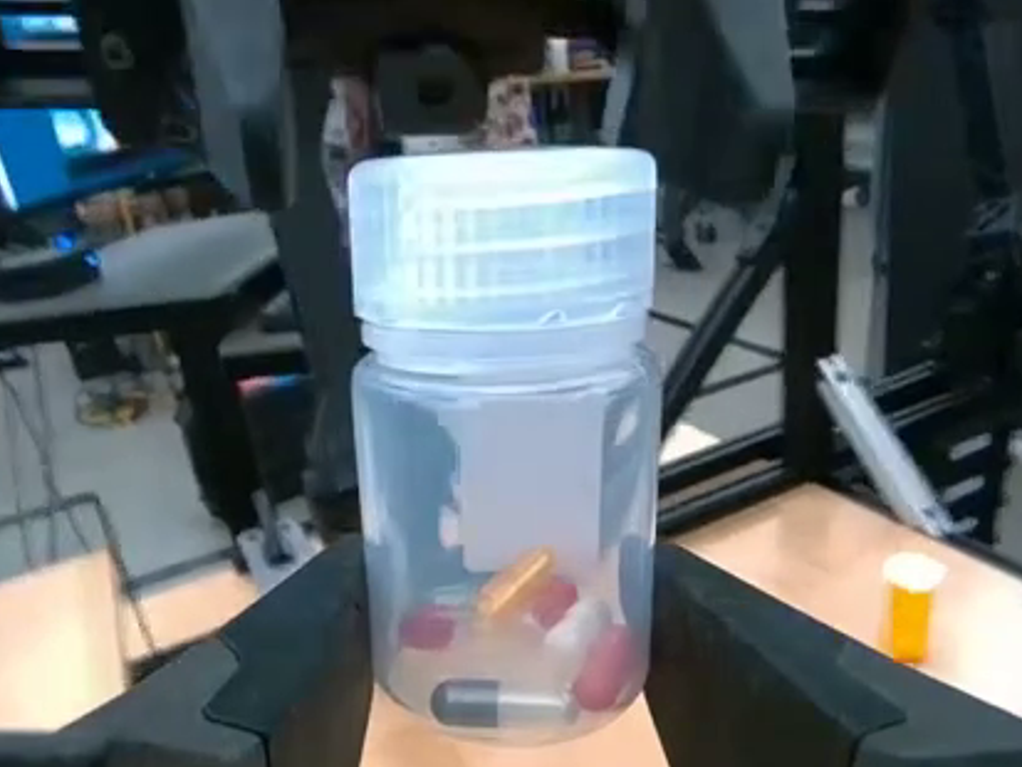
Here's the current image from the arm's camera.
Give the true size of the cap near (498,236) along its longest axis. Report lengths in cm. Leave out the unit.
3.1
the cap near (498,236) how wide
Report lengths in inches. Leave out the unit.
0.6
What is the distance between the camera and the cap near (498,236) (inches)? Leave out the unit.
2.9
